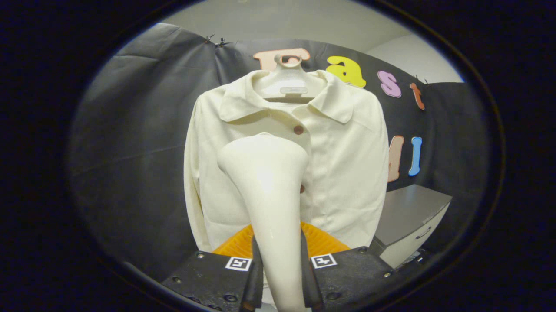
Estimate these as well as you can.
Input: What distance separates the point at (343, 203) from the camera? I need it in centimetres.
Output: 22 cm.
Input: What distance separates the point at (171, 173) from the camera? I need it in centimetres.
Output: 33 cm.
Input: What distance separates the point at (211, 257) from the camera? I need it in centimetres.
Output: 6 cm.
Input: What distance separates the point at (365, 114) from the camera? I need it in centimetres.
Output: 23 cm.
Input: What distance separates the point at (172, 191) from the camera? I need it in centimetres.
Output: 33 cm.
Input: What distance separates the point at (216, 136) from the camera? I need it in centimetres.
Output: 22 cm.
